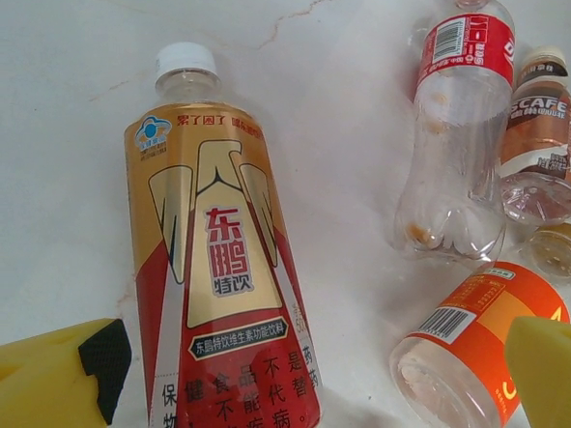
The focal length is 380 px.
To come at the orange-label bottle at column 483, row 335 from its side facing the gripper, should you approach it from its left or right, in the camera's view?
=> Left
Which side of the orange-label bottle at column 483, row 335 do I nudge, right or left, so it ends up farther from the middle of the image?
=> Left
